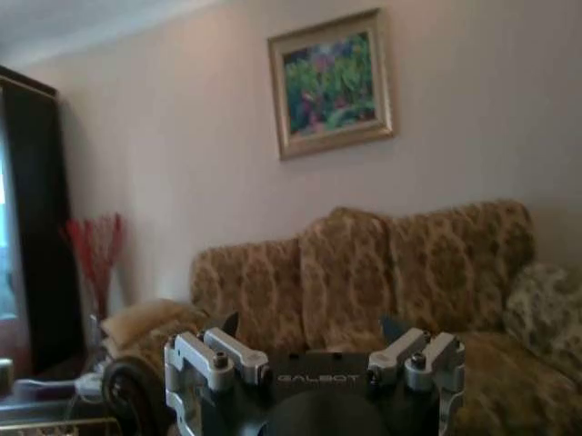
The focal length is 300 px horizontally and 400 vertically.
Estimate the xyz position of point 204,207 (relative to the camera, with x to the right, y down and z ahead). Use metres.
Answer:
(-0.674, -0.083, 2.222)

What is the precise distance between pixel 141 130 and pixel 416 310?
2181 millimetres

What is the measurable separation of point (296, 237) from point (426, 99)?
1.099m

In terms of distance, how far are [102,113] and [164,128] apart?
55.6cm

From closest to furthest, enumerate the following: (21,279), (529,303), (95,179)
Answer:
(529,303) < (21,279) < (95,179)

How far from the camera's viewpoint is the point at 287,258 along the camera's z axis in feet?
6.015

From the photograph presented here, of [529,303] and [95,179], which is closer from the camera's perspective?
[529,303]

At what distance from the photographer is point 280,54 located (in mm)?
2084

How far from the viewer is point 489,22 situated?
73.28 inches

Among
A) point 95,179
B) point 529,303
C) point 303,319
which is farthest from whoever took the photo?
point 95,179

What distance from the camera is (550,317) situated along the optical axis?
123.5cm

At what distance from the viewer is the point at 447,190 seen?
1.929 m

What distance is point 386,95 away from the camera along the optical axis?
77.46 inches

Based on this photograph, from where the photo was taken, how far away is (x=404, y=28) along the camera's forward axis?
195.7 centimetres

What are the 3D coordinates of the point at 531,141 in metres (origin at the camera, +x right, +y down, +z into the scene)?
(1.489, -0.379, 1.834)

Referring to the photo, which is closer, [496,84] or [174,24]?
[496,84]

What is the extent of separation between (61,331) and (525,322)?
300.1 cm

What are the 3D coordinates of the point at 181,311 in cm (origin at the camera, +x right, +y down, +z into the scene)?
(-74.2, 44.1, 194.6)

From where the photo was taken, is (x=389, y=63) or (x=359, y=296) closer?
(x=359, y=296)

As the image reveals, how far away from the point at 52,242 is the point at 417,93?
2778 mm

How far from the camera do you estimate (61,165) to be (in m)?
2.362

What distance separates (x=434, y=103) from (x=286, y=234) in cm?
118.6

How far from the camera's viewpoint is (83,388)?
1530 mm
